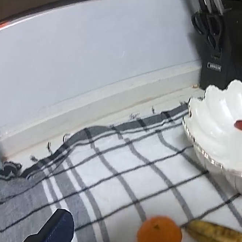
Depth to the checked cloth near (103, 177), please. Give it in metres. 0.342 meters
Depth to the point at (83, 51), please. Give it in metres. 0.445 meters
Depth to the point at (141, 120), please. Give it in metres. 0.449 meters
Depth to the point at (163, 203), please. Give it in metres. 0.277 meters
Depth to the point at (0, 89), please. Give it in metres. 0.401 meters
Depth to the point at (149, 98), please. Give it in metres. 0.534 meters
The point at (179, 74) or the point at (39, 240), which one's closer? the point at (39, 240)
